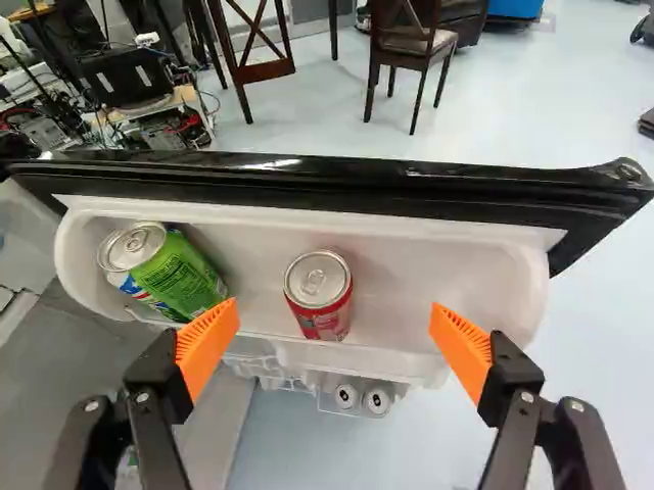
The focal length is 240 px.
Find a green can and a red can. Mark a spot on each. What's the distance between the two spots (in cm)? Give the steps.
Green can: at (157, 255), depth ≈ 20.9 cm
Red can: at (319, 276), depth ≈ 21.3 cm
Offset in the image plane ≈ 14.0 cm
Depth offset = 21.3 − 20.9 = 0.4 cm
Distance = √(offset in the image plane² + depth offset²) = √(14.0² + 0.4²) = 14.0 cm
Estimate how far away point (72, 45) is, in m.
1.617
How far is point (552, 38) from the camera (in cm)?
265.2
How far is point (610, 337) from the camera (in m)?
0.807
